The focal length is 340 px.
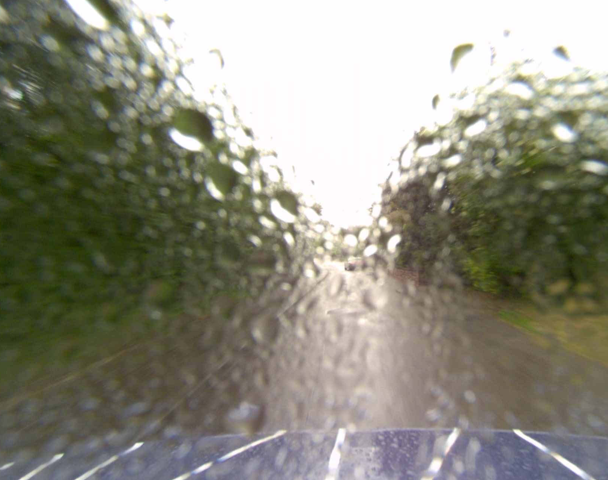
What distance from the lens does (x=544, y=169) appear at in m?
5.44

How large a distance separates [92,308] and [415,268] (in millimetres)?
12852

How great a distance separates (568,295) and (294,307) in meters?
7.52

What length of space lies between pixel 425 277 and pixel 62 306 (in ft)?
42.8

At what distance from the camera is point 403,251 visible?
57.3ft

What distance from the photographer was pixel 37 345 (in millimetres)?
4617

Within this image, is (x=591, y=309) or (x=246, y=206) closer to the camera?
(x=591, y=309)

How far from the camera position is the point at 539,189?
5778mm

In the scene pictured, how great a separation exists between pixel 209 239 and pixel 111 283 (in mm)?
2704

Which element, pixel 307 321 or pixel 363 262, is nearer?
pixel 307 321

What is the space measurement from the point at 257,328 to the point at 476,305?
5986mm

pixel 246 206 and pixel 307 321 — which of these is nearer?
pixel 307 321

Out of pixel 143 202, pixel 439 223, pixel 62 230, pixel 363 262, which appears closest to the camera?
pixel 62 230

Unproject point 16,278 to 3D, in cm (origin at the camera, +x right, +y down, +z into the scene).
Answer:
(-308, 43, 409)

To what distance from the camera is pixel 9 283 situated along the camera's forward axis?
14.5ft

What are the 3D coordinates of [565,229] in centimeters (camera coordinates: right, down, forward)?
(555, -23, 659)

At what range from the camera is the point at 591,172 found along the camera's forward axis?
20.6 feet

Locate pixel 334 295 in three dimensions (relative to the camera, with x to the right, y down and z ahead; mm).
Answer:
(1403, 2434, 14530)

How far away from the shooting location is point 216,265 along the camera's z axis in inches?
408

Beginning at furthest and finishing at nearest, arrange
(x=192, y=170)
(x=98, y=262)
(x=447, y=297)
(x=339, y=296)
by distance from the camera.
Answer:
(x=339, y=296), (x=447, y=297), (x=192, y=170), (x=98, y=262)

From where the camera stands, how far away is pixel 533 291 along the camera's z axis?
7.18 m

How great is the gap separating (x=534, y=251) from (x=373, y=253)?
32738 mm

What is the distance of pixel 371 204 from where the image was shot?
39.5 metres
